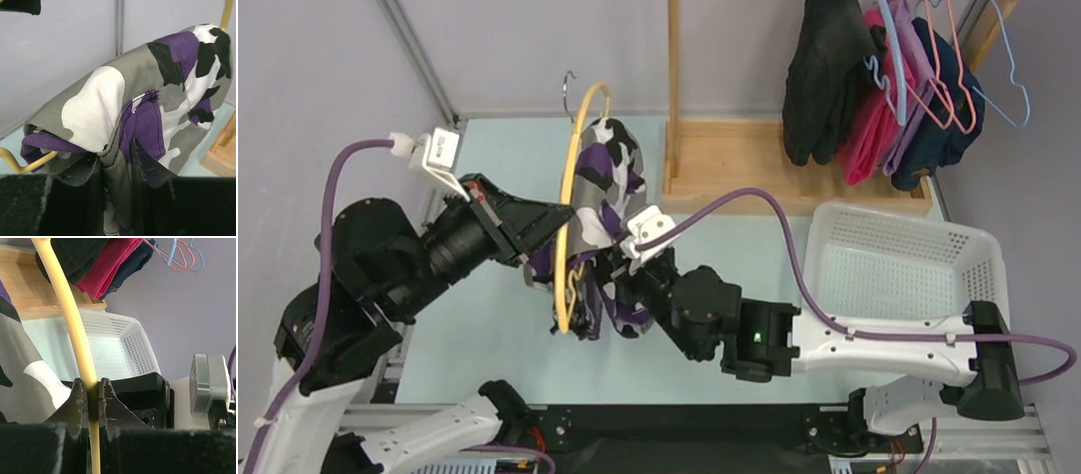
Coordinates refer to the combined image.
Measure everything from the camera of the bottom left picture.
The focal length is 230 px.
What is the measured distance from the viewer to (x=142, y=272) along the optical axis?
91.0 cm

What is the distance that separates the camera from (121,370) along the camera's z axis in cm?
89.9

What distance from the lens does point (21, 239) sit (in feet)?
2.698

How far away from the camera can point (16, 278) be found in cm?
73.9

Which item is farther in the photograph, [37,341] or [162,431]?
[37,341]

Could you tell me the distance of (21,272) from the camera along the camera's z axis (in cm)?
76.6

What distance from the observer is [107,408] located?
94 millimetres

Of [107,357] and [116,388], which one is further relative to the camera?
[107,357]

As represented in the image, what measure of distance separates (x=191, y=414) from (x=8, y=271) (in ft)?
2.455

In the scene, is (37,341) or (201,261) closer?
(37,341)

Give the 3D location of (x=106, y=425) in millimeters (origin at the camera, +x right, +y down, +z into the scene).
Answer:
(-4, 23, 76)

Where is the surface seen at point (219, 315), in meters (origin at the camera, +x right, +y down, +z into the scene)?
(0.337, -0.134, 0.799)

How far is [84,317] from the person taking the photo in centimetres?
76.4

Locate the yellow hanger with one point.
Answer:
(65, 301)

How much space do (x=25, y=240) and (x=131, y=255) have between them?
0.424 metres

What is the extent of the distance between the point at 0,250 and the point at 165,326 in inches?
25.05

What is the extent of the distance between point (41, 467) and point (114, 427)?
0.150 feet

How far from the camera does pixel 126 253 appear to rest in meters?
0.647
